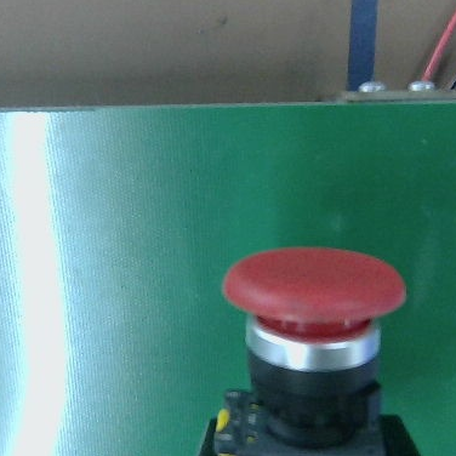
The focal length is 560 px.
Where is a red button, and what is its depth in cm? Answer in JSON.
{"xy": [313, 292], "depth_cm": 12.3}
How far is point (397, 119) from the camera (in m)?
0.162
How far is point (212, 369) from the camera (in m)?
0.185
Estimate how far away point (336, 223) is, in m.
0.171
